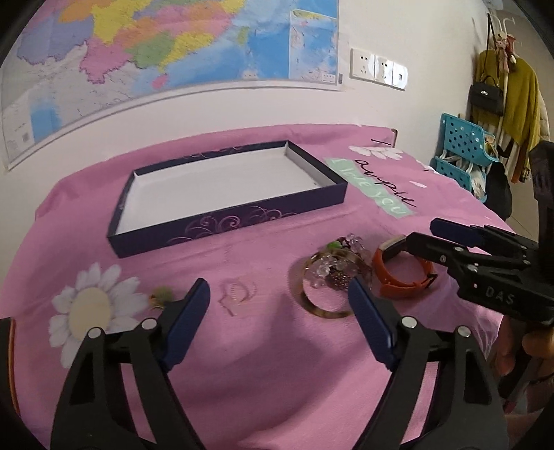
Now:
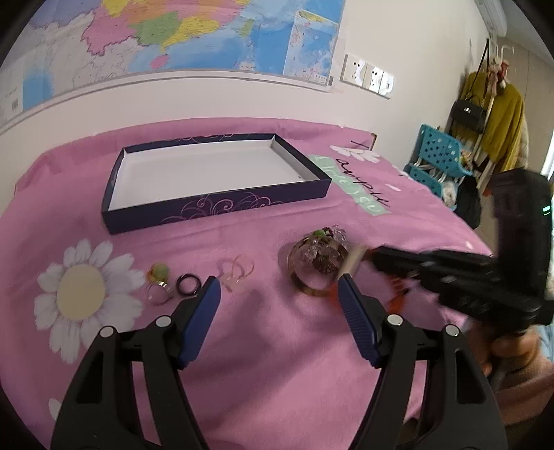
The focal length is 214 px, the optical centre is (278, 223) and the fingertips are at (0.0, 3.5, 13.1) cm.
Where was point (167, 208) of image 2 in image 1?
[171, 229]
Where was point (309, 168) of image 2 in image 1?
[324, 172]
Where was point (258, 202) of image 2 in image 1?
[268, 215]
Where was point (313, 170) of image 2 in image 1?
[329, 175]
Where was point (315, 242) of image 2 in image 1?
[329, 257]
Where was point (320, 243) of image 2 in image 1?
[336, 257]
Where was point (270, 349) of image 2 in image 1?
[276, 375]
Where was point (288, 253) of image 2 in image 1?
[299, 270]
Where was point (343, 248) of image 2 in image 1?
[362, 259]
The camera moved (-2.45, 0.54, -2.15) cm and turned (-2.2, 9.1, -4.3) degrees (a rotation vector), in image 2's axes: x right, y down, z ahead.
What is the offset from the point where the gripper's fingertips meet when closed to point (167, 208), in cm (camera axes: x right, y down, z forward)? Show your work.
Match in image 1: (171, 229)
Lens distortion: noticeable, but triangulation still works here
Corrected for the turn = (171, 229) rotated by (2.2, -9.1, 4.3) degrees = (125, 211)
Parallax in x = 125 − 167 = -42 px
Pixels from centre = 125 − 278 = -153 px
Depth = (focal length × move right − pixels from centre × move ahead) ÷ parallax = (214 × (-2.45) − (-153) × (-2.15)) ÷ (-42) = (-524.3 − 328.95) ÷ (-42) = -853.25 ÷ (-42) = 20.3 cm
Right of the camera ≈ -11.7 cm
Down from the camera ≈ -1.6 cm
Offset = (right, down, depth) − fingertips = (-11.7, -1.6, 20.3) − (0.0, 3.5, 13.1) = (-11.7, -5.1, 7.2) cm
Would the fingertips close on that exact spot? no
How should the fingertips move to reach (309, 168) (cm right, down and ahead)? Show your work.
Match in image 1: (324, 172)
Lens distortion: small
Corrected for the turn = (324, 172) rotated by (2.2, -9.1, 4.3) degrees = (294, 167)
Parallax in x = 294 − 309 = -15 px
Pixels from centre = 294 − 278 = 16 px
Depth = (focal length × move right − pixels from centre × move ahead) ÷ parallax = (214 × (-2.45) − 16 × (-2.15)) ÷ (-15) = (-524.3 − (-34.4)) ÷ (-15) = -489.9 ÷ (-15) = 32.7 cm
Right of the camera ≈ 4.8 cm
Down from the camera ≈ -8.7 cm
Offset = (right, down, depth) − fingertips = (4.8, -8.7, 32.7) − (0.0, 3.5, 13.1) = (4.8, -12.2, 19.6) cm
Would the fingertips close on that exact spot? no
